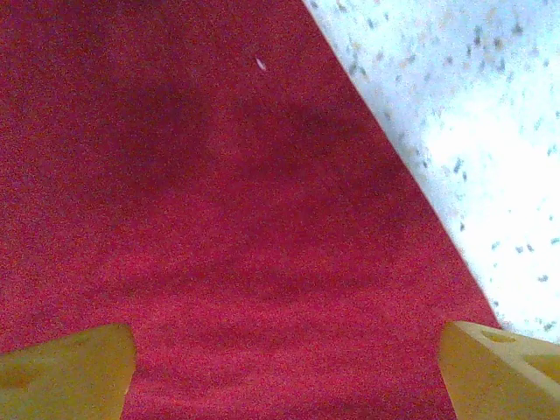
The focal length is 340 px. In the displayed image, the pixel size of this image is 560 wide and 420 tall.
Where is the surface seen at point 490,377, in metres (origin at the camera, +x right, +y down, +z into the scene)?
(0.044, 0.035, 0.072)

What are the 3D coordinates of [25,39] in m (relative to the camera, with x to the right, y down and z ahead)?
(-0.076, -0.052, 0.101)

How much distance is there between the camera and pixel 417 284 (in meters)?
0.126

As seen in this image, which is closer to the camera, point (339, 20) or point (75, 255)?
point (339, 20)

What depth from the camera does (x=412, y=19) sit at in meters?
0.092

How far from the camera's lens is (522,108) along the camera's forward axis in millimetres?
99

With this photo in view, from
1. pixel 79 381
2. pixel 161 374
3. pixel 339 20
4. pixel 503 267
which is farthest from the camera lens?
pixel 161 374

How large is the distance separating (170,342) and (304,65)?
12.3 centimetres

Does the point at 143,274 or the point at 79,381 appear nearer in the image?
the point at 79,381

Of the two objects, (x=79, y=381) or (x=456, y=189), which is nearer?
(x=79, y=381)

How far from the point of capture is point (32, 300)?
14.4cm

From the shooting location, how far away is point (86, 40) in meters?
0.100

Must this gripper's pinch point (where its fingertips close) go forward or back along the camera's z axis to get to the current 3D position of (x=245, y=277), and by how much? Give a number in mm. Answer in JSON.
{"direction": "forward", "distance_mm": 38}

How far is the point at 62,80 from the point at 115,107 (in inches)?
0.68

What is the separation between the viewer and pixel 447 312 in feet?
0.427

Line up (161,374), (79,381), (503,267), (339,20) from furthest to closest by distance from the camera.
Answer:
(161,374), (503,267), (339,20), (79,381)

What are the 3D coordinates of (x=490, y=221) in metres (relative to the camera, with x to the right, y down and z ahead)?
(0.070, 0.003, 0.114)

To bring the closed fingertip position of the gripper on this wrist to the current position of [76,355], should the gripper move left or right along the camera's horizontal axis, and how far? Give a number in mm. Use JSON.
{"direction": "left", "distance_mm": 45}

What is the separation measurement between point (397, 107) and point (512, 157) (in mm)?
40

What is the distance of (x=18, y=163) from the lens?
0.118 meters

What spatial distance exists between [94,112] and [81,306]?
0.083 metres

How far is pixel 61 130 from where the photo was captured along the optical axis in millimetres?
112

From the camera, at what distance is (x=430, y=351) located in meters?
0.139

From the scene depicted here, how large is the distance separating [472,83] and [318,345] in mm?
110

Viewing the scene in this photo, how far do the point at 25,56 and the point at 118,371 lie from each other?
0.317 feet

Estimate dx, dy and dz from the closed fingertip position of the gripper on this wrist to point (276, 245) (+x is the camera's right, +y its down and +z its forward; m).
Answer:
(-0.003, -0.023, 0.031)

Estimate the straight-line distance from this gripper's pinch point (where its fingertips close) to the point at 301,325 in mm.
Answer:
47
